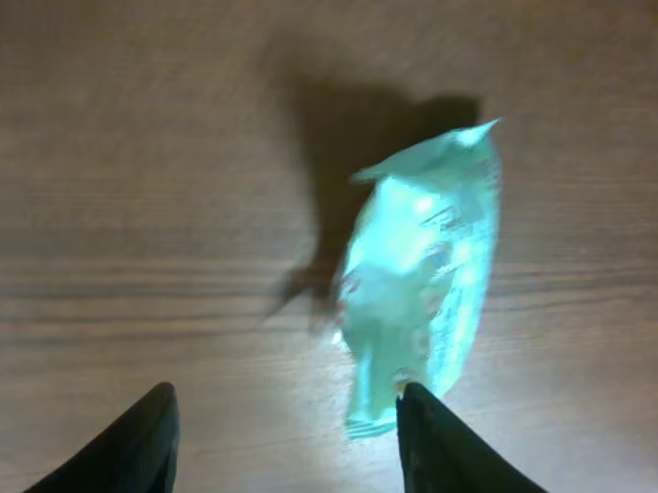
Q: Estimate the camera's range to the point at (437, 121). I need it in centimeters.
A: 18.7 centimeters
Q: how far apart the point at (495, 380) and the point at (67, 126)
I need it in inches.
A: 9.7 inches
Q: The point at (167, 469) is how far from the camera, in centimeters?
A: 7.8 centimeters
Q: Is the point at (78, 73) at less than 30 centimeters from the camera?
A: yes
